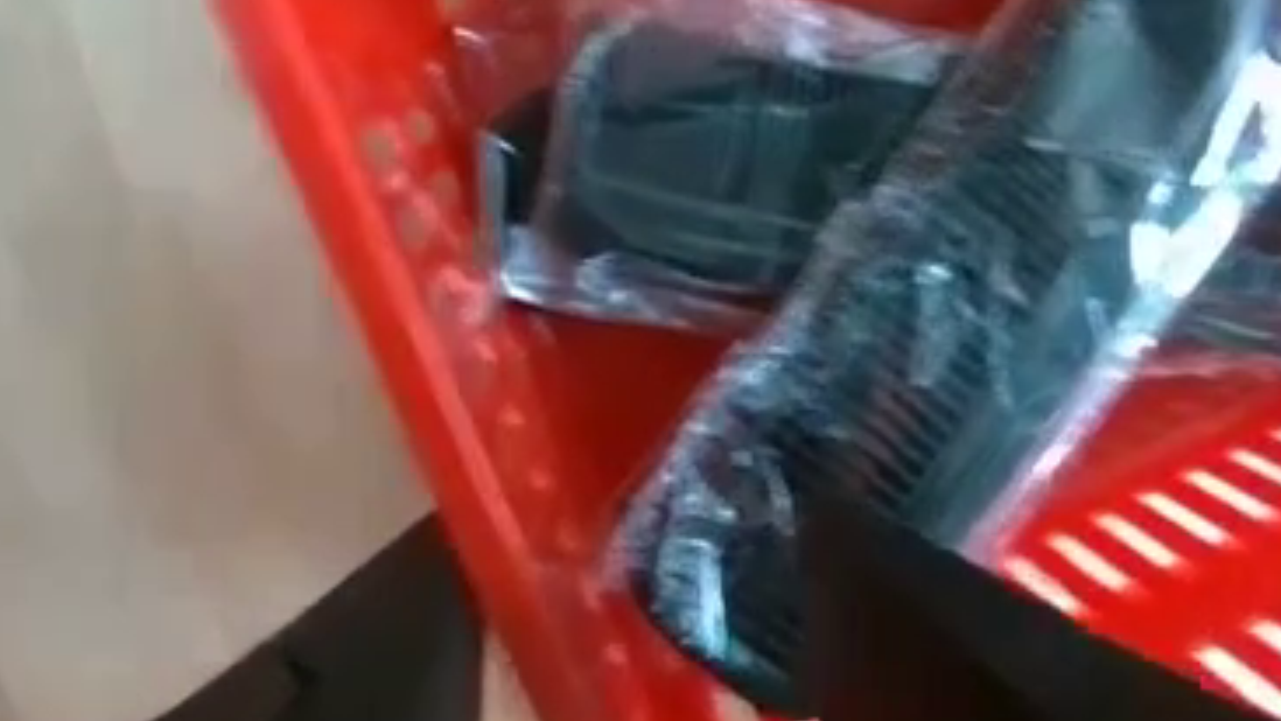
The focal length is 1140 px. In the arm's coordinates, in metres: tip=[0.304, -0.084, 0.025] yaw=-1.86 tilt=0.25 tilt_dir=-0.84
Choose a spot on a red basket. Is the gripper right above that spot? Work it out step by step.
Red basket: at (425, 376)
Going straight down, the gripper lands at: (653, 528)
Error right in the picture ≈ -0.022 m
Error up in the picture ≈ 0.018 m
Picture right, in the arm's axes = (cos(yaw), sin(yaw)) = (cos(-1.86), sin(-1.86)) = (-0.285, -0.958)
Picture up, in the arm's axes = (-sin(yaw), cos(yaw)) = (0.958, -0.285)
Move = error right × picture right + error up × picture up = -0.022 × (-0.285, -0.958) + 0.018 × (0.958, -0.285) = (0.024, 0.016) m
Goal = tip + move = (0.304, -0.084) + (0.024, 0.016) = (0.328, -0.068) m
Distance to move = √(0.024² + 0.016²) = 0.029 m
Lined up (within 0.02 m)? 0.029 ≥ 0.02, so no
